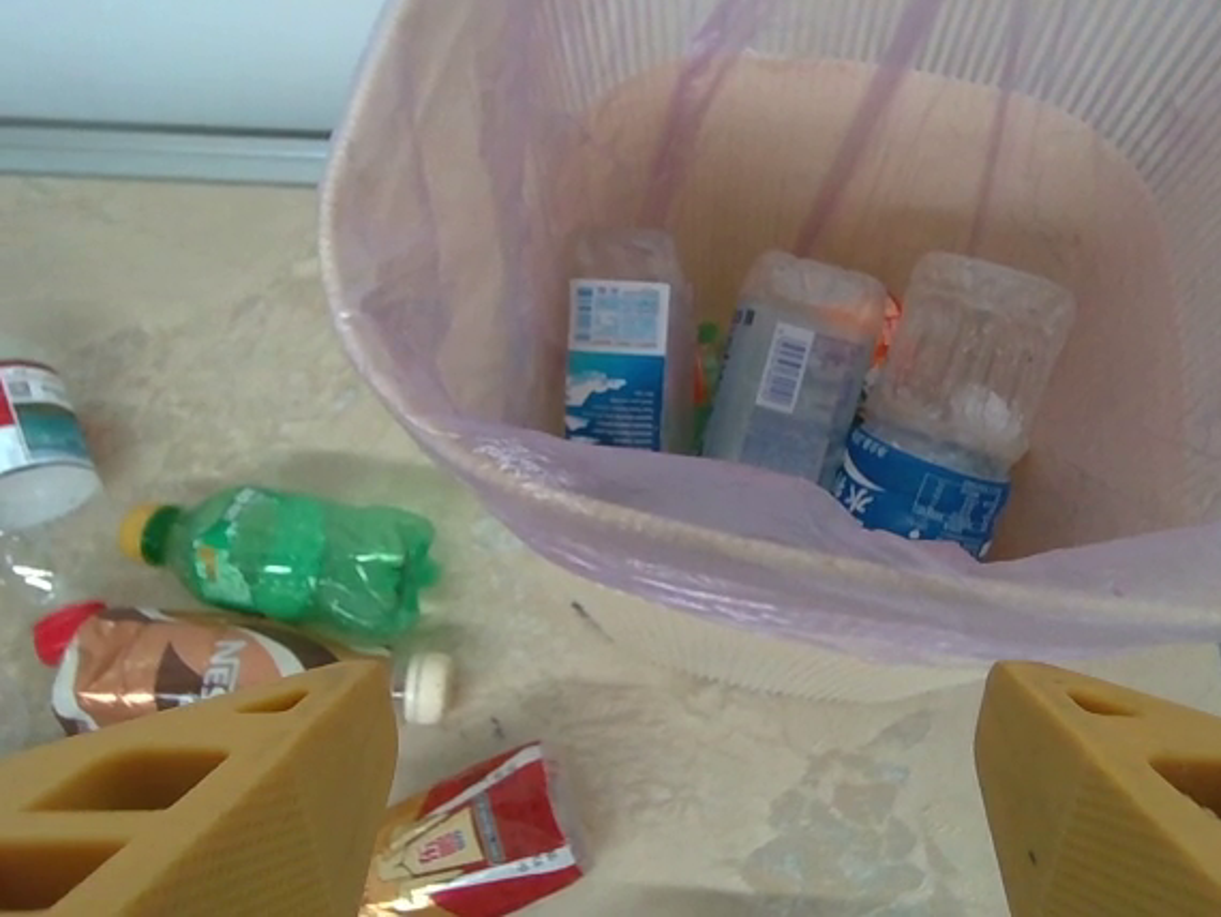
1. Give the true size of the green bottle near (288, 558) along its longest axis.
roughly 0.162 m
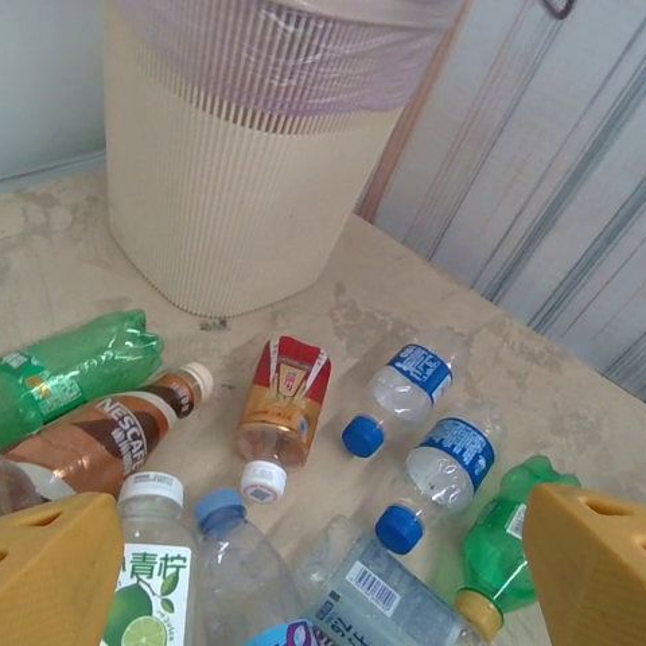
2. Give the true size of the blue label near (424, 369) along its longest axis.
roughly 0.051 m
